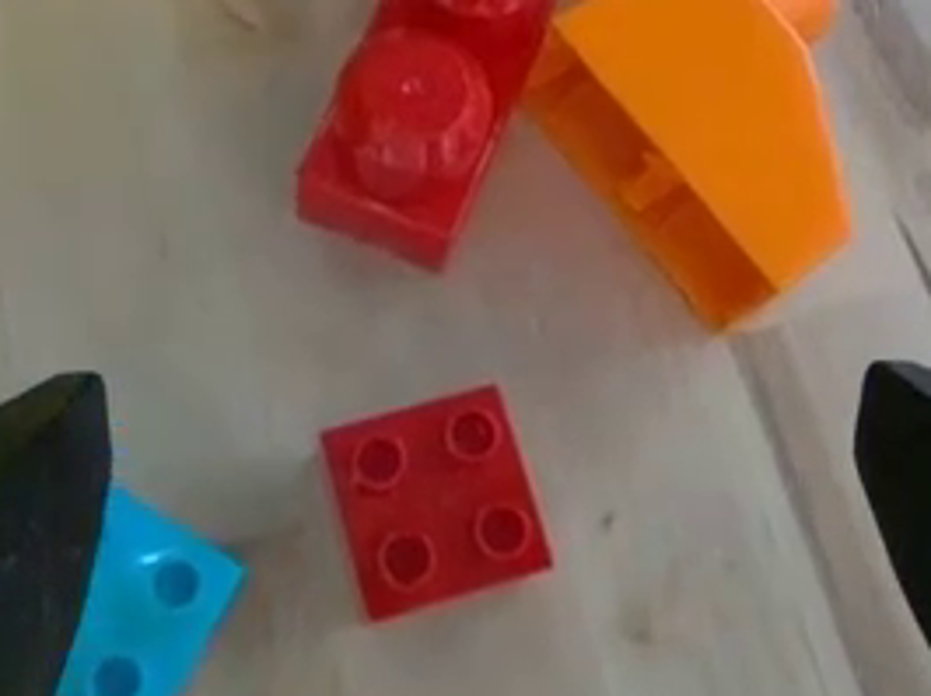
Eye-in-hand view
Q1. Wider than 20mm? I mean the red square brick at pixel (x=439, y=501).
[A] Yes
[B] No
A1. [A] Yes

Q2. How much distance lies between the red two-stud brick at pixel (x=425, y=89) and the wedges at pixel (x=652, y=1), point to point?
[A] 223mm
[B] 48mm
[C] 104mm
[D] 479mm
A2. [B] 48mm

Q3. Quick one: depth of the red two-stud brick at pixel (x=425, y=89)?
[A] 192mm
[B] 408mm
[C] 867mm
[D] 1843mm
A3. [A] 192mm

